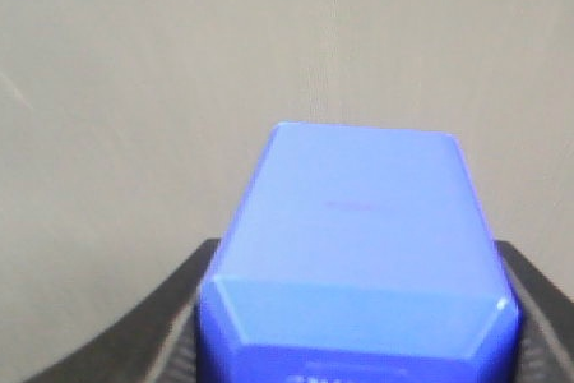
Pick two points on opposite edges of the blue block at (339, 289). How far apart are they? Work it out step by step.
True span ≈ 4.6 cm
Edges: (200, 289), (509, 289)
Span in the image = 509 - 200 = 309 px
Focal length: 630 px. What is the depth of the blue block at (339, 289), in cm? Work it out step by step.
Distance from the camera = focal length × true span / span in the image = 630 × 4.6 / 309 = 9.4 cm
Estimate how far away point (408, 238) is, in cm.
10.7
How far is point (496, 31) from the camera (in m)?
0.412
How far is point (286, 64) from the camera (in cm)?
41.4
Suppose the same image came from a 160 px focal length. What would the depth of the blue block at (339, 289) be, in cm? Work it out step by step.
Distance from the camera = focal length × true span / span in the image = 160 × 4.6 / 309 = 2.4 cm
